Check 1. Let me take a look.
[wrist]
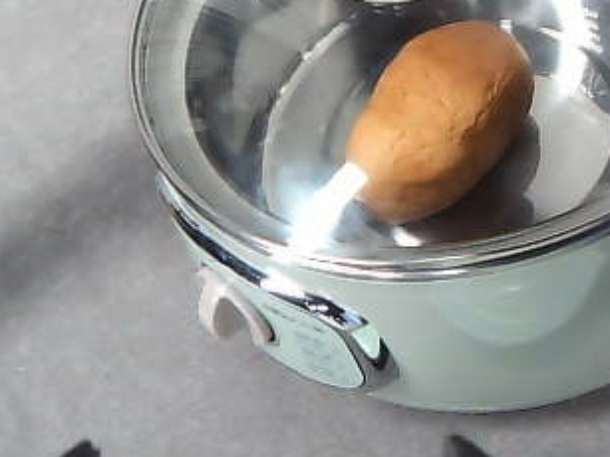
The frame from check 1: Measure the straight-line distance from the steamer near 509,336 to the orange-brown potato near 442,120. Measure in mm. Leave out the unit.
91
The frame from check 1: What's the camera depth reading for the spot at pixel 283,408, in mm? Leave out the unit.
413
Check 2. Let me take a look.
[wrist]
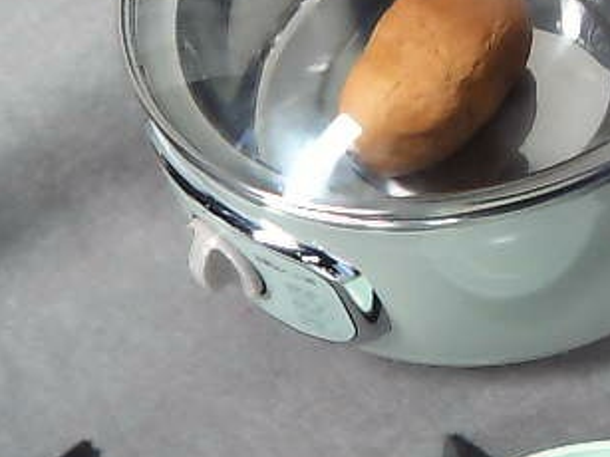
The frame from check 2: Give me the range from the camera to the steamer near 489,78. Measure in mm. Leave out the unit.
352
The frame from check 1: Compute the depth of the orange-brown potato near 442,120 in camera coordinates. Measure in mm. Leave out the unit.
347
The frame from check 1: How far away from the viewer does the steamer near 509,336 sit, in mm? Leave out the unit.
301
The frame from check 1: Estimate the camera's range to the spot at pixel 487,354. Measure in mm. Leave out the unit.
311
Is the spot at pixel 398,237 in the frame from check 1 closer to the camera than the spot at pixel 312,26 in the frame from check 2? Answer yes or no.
yes
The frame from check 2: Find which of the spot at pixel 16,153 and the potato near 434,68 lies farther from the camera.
spot at pixel 16,153
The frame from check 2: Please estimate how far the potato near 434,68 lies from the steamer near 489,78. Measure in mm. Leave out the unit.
25
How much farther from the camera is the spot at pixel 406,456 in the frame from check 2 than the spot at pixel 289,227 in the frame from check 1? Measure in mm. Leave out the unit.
68
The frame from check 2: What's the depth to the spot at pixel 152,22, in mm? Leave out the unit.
357
